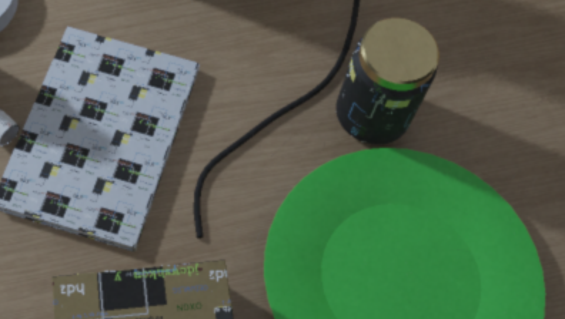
Query: What distance is there between the book near (97,138) and the plate near (404,282)? A rough figure will do.
Result: 0.31m
Query: Is the plate near (404,282) less than 0.4m out from the lens?
Result: no
Query: Checking: how far is the surface at (217,231) from my camera right now? A rough figure will do.
Result: 0.90m
Query: How far back from the lens is the book near (97,138)? A rough figure will do.
Result: 0.91m
Query: How far is the surface at (227,302) to the surface at (431,318)? A rough figure will do.
Result: 0.19m
Query: I'd like the distance from the camera to the surface at (475,272). A rough figure will do.
Result: 0.91m
Query: Could you estimate how far the surface at (227,302) is from the camera? A rough figure will do.
Result: 0.81m
Query: Looking at this photo, what's the depth of the surface at (550,192)? A rough figure will do.
Result: 0.96m
